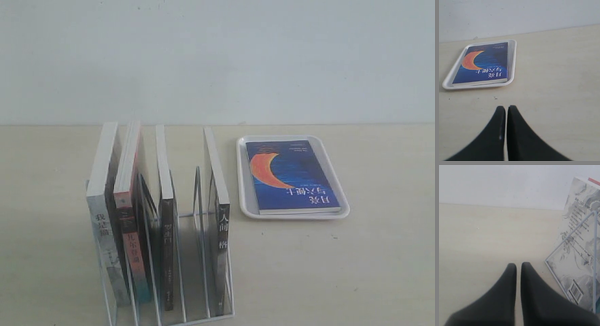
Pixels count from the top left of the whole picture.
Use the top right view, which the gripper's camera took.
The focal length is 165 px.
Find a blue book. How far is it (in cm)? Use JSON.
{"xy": [483, 65], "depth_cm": 49.2}
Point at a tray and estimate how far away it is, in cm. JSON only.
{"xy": [513, 64], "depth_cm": 47.3}
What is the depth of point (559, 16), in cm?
60.9
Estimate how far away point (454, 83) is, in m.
0.440
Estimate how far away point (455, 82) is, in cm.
44.1
